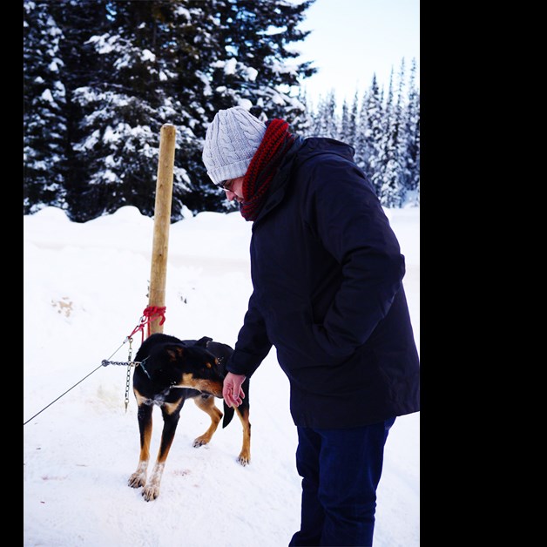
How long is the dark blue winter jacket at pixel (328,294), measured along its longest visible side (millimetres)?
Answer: 754 millimetres, roughly.
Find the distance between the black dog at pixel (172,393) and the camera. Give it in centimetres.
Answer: Roughly 230.4 centimetres.
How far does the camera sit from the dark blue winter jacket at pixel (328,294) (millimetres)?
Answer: Looks like 1504 millimetres.
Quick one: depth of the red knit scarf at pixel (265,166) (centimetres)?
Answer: Close to 154.9 centimetres.
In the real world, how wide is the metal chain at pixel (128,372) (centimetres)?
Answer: It's about 2.3 centimetres across.
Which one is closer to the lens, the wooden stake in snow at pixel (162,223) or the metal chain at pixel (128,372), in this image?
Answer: The metal chain sits closer.
